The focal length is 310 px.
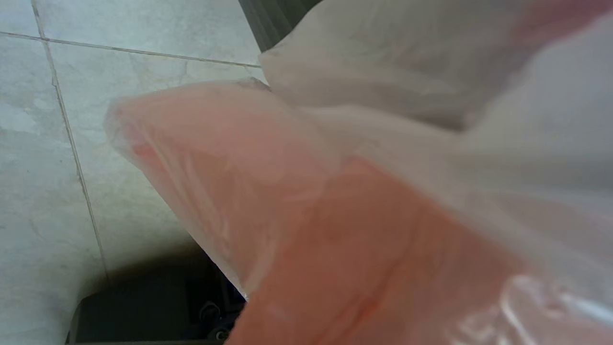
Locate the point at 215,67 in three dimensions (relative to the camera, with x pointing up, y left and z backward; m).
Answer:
(0.118, 0.098, -0.337)

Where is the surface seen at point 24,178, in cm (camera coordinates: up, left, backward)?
(-0.3, 32.4, -35.6)

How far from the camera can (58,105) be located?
12.27 inches

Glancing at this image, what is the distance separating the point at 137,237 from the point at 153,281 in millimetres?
76

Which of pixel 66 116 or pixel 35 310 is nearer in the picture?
pixel 66 116

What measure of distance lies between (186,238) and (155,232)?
53mm

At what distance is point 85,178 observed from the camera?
383mm

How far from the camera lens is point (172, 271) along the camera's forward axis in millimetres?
509

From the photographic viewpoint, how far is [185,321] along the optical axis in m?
0.44

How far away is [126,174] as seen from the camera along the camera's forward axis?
39.7cm

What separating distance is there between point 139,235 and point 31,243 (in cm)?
13.2

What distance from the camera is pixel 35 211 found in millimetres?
392

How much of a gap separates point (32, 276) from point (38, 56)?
1.210 feet

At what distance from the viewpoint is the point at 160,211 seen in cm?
46.3

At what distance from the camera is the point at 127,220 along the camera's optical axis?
1.486ft

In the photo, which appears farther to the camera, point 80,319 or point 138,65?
point 80,319

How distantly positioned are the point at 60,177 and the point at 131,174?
75mm

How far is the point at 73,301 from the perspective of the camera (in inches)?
21.25

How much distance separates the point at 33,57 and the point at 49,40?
2.2cm

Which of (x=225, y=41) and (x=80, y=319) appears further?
(x=80, y=319)

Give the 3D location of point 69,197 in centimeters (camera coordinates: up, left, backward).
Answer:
(-2.7, 30.1, -39.3)
